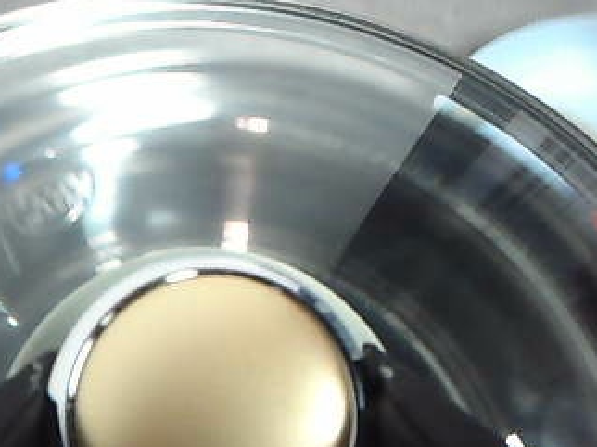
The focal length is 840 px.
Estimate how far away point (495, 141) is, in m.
0.18
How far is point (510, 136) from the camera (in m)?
0.17
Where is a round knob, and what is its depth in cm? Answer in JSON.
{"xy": [215, 416], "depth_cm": 10.8}
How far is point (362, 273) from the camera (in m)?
0.19
